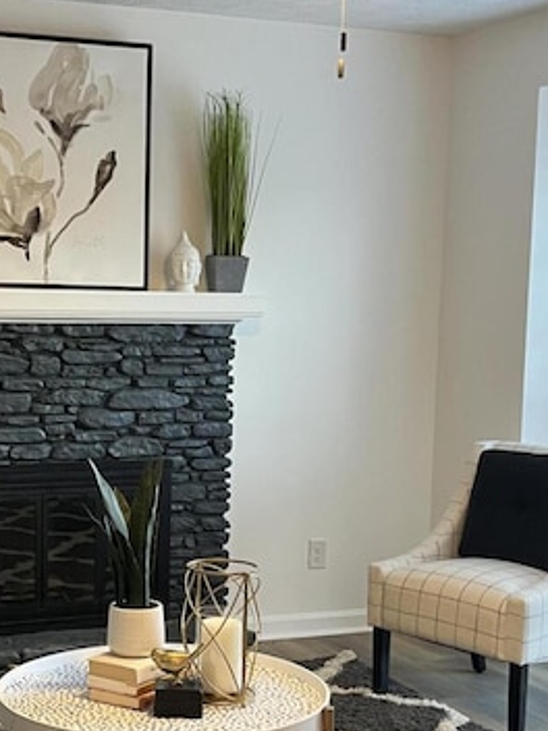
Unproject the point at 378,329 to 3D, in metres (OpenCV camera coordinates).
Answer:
(0.44, -0.15, 5.79)

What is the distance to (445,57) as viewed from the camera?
581 cm

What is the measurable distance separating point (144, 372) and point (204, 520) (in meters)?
0.65

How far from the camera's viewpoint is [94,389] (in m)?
5.09

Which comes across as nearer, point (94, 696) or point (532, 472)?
point (94, 696)

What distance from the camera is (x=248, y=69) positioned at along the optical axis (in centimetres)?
542

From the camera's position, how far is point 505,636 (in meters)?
4.25

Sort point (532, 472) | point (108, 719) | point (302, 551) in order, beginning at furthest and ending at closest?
point (302, 551) > point (532, 472) > point (108, 719)

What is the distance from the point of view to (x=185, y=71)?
5309 millimetres

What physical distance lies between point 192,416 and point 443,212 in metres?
1.48

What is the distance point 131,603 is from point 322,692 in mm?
505

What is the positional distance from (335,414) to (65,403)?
125 cm

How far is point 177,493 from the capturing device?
5253mm

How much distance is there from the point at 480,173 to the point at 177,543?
6.44 feet

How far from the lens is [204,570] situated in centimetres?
323

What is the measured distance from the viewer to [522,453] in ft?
15.9

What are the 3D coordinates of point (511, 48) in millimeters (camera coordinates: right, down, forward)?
(924, -1233, 5445)

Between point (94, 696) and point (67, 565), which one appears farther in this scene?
point (67, 565)

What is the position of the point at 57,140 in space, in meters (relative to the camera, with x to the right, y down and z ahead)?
(-0.81, -0.84, 5.03)

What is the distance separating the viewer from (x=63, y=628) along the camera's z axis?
16.5 feet

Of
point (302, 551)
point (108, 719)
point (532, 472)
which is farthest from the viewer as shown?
point (302, 551)

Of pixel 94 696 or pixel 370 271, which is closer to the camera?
pixel 94 696

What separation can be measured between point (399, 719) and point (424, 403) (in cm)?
190
